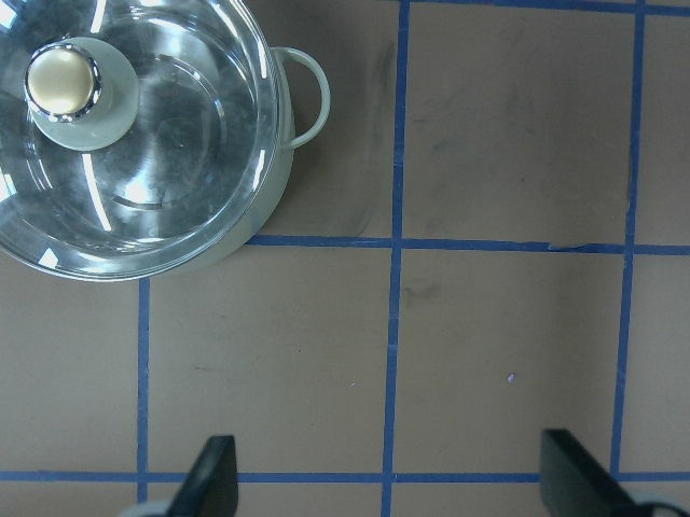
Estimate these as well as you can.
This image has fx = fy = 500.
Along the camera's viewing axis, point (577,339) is 20.0 in out.
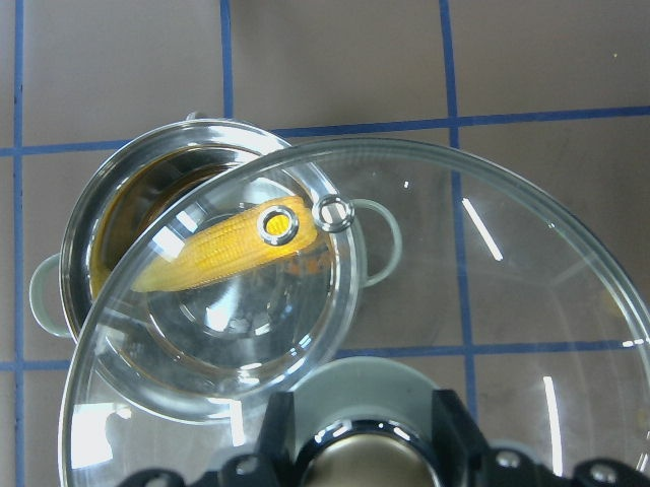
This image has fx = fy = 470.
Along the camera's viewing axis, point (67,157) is 20.6 in out.
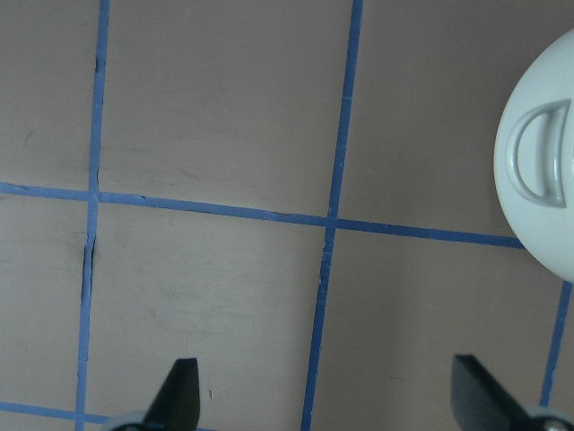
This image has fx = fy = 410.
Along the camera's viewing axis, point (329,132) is 15.8 in out.
